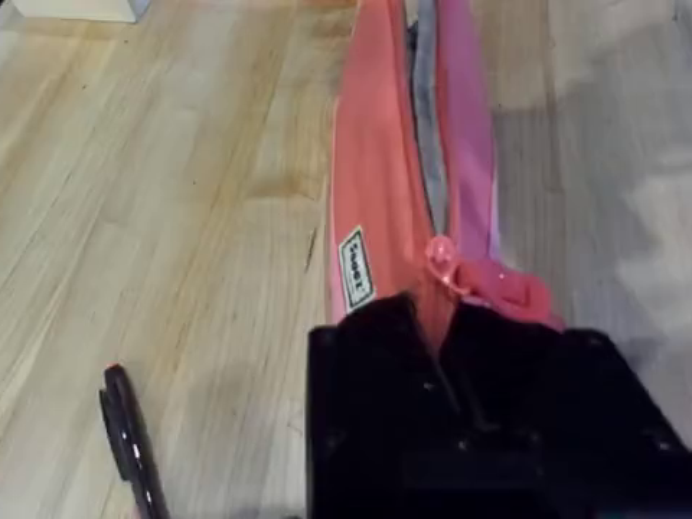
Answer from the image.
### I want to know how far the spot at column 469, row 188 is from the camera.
The camera sees the spot at column 469, row 188 at a depth of 20.2 centimeters.

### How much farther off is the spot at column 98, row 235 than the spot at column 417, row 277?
The additional distance from the camera to the spot at column 98, row 235, beyond the spot at column 417, row 277, is 12.0 centimeters.

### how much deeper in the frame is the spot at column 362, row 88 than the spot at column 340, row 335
In this image, the spot at column 362, row 88 is behind the spot at column 340, row 335 by roughly 7.3 centimeters.

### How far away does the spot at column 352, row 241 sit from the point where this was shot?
From the viewpoint of this photo, the spot at column 352, row 241 is 22.1 centimeters away.

